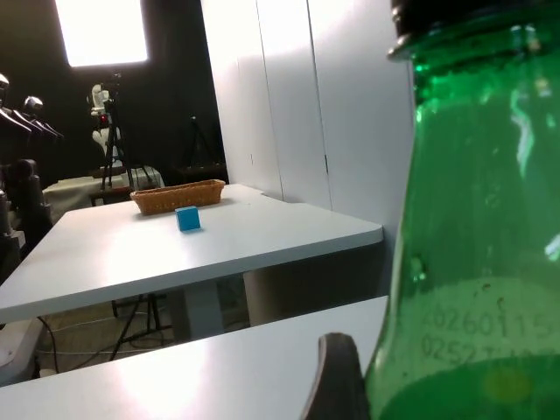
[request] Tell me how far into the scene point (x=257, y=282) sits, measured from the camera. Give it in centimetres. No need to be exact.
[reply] 224 cm
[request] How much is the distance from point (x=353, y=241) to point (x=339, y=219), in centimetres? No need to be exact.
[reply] 18 cm
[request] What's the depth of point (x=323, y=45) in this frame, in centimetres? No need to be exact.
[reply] 116 cm
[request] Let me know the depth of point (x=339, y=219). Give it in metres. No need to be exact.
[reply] 1.18 m
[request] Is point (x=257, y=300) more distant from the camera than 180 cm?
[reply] Yes
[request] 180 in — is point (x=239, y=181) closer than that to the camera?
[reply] Yes
